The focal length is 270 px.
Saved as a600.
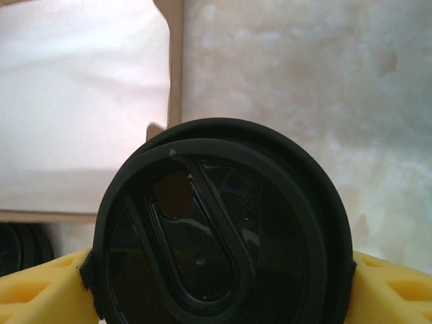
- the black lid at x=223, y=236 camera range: 0.074 m
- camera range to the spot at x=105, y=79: 0.220 m
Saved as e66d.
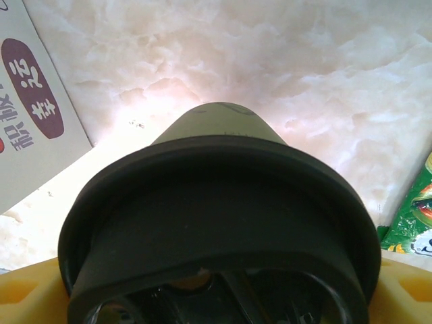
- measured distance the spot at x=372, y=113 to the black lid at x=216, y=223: 0.213 m
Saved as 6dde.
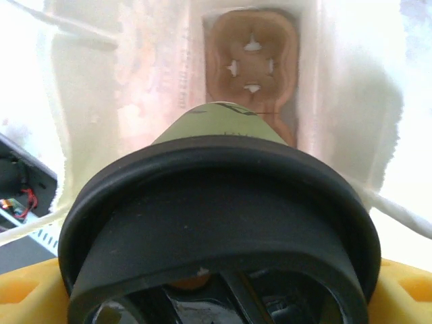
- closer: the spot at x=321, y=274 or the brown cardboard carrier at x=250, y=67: the spot at x=321, y=274
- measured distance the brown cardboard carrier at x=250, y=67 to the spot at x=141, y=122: 0.172 m
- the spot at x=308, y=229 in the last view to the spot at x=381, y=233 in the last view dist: 0.356 m
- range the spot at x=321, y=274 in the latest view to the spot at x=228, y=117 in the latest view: 0.074 m
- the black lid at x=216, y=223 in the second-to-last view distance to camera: 0.054 m
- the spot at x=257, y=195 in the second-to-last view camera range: 0.059 m
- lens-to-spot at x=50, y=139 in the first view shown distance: 0.229 m
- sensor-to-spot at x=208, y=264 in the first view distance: 0.076 m
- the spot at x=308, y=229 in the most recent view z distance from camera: 0.059 m
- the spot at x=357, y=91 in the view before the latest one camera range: 0.210 m
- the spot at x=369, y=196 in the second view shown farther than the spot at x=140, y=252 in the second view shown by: 0.193 m
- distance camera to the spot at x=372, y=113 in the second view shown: 0.216 m
